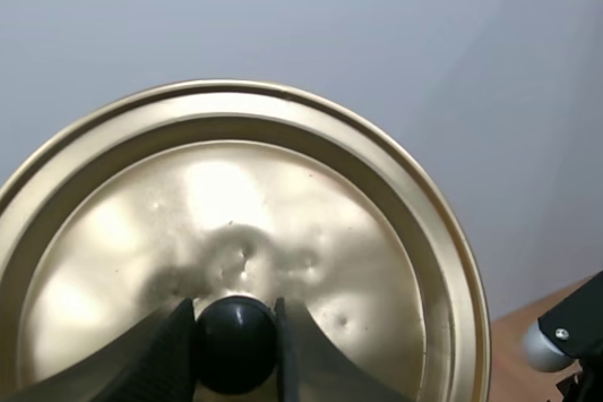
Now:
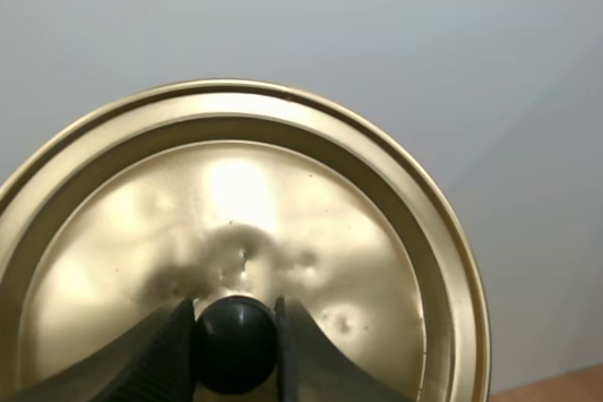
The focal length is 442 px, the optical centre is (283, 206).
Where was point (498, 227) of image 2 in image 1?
[448, 173]
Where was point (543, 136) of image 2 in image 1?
[479, 79]
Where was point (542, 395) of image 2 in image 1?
[511, 327]
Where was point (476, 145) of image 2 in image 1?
[416, 96]
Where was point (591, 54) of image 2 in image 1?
out of view
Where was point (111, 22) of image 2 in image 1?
[22, 15]
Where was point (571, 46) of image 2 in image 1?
out of view
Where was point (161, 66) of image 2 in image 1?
[84, 56]
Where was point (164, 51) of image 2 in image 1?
[85, 40]
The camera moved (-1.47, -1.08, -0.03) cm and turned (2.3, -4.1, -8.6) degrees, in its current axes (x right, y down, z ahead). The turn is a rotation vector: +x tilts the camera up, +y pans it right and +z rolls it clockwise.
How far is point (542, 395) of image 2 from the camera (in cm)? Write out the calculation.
Match in image 1: (511, 327)
Lens distortion: small
With the camera's turn undone = (511, 327) rotated by (-2.3, 4.1, 8.6) degrees = (533, 389)
Parallax in x = 533 − 542 = -9 px, too small to triangulate
Estimated depth ≈ 63.9 cm
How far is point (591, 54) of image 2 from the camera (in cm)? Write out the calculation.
Match in image 1: out of view, so can't triangulate
Estimated depth ≈ 51.9 cm
